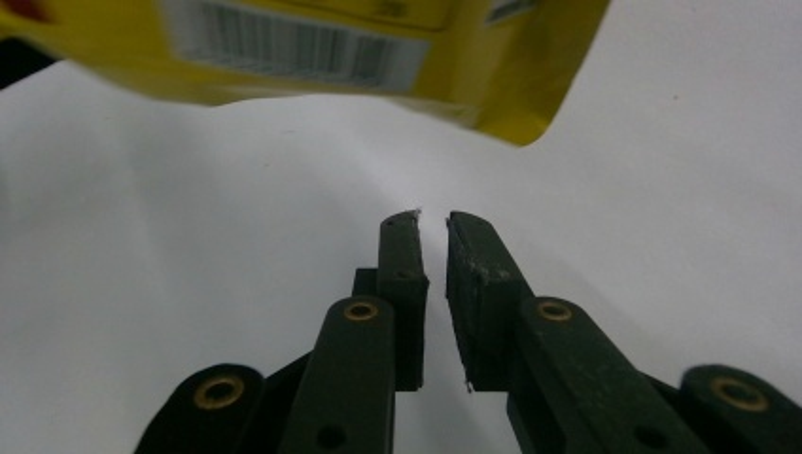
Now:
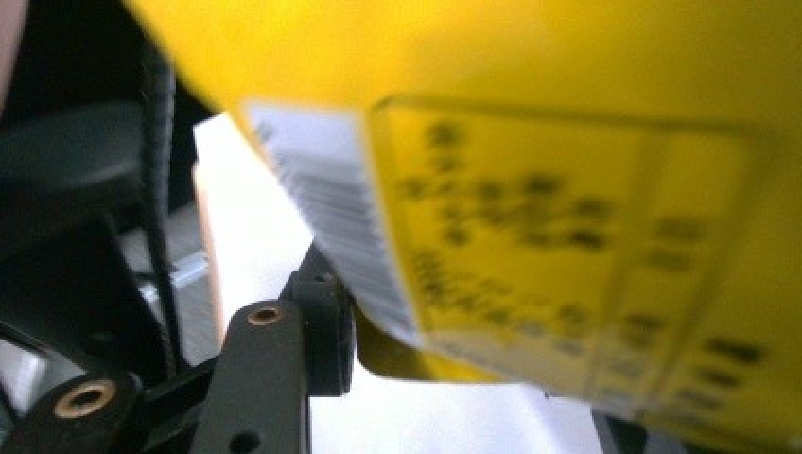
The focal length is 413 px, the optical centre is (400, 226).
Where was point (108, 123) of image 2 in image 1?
out of view
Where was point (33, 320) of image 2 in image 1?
out of view
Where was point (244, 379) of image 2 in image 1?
on the gripper
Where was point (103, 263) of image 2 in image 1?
out of view
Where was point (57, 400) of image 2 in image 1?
on the gripper
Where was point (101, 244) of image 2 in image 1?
out of view
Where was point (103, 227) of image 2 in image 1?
out of view
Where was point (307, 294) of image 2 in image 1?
on the gripper
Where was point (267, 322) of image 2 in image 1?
on the gripper
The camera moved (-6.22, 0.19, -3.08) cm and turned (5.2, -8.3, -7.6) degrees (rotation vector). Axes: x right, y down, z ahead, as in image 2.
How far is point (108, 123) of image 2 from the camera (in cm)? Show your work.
In image 1: out of view, so can't triangulate
Estimated depth ≈ 22.7 cm
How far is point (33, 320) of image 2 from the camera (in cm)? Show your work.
In image 1: out of view, so can't triangulate
Estimated depth ≈ 24.1 cm
